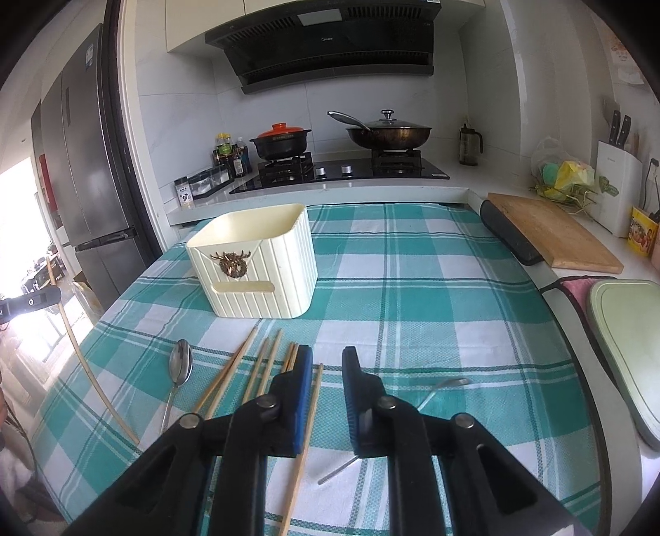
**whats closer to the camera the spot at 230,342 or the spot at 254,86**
spot at 230,342

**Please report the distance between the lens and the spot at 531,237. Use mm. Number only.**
320

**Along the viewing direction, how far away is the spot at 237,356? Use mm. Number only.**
298

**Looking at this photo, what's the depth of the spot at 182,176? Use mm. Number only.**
869

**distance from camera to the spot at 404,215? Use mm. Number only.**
600

